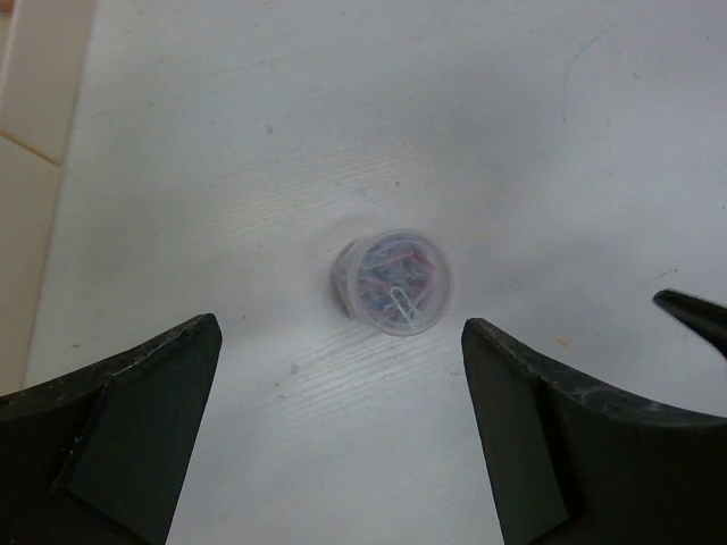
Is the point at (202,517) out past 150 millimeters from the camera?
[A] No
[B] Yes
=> B
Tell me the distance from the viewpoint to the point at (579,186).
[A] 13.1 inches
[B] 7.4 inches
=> A
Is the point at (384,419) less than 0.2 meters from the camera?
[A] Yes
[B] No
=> B
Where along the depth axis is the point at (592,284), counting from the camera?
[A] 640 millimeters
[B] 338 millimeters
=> B
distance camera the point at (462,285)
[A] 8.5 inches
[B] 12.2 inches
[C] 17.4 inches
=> B
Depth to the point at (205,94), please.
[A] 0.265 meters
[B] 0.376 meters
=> A
